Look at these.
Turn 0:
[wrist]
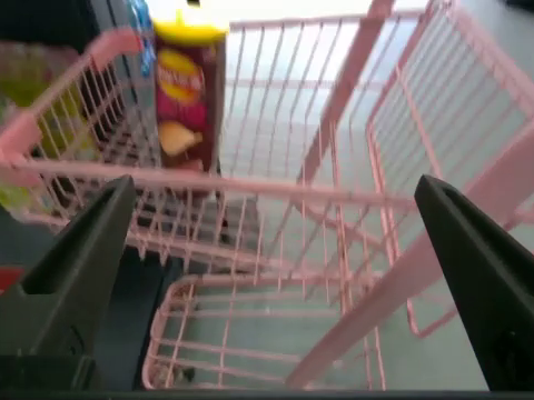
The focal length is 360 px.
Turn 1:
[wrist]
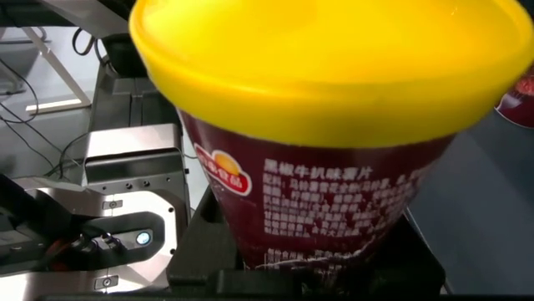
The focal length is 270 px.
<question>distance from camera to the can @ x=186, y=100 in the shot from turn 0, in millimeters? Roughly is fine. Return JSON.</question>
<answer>{"value_mm": 308}</answer>
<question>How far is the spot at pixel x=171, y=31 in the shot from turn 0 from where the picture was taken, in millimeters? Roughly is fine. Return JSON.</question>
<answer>{"value_mm": 269}</answer>
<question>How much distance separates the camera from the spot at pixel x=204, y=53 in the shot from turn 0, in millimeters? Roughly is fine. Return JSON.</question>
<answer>{"value_mm": 278}</answer>
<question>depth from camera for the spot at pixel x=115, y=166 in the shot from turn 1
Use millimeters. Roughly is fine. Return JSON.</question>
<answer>{"value_mm": 397}</answer>
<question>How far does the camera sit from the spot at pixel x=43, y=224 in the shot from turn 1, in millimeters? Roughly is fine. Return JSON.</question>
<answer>{"value_mm": 259}</answer>
